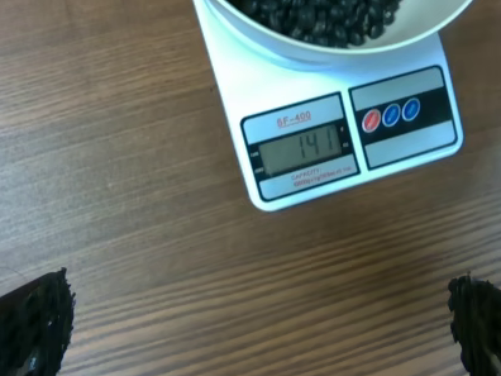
Q: Where's the scale near (x=337, y=125) relative to the claw, left or right?
[A] left
[B] right
A: B
Q: What is the distance that the fingertips are from the display near (x=311, y=146)?
[A] 8.3 cm
[B] 36.6 cm
[C] 76.7 cm
[D] 17.5 cm
A: D
Q: Project the fingertip-to-scale near (x=337, y=125) vector onto the approach axis: how long is it?
[A] 11.3 cm
[B] 17.5 cm
A: B
